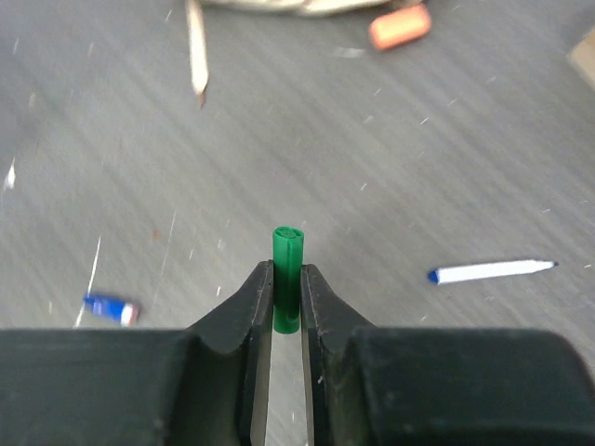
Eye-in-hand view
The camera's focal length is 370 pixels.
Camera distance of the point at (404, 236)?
26.4cm

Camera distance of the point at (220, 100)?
29.6cm

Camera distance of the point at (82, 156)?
29.4cm

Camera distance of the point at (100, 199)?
28.5cm

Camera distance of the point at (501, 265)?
25.1cm

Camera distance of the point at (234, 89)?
29.7cm

